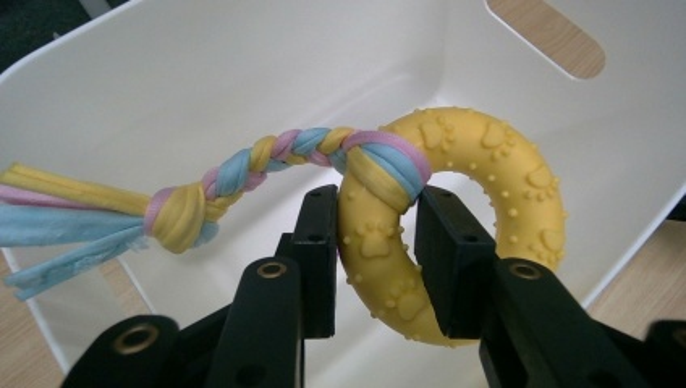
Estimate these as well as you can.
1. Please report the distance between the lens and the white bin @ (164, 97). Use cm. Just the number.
17
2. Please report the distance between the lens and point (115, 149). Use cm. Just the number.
17
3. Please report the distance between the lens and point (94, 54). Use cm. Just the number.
14
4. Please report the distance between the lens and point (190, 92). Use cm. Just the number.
18
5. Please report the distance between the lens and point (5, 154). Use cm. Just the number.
12
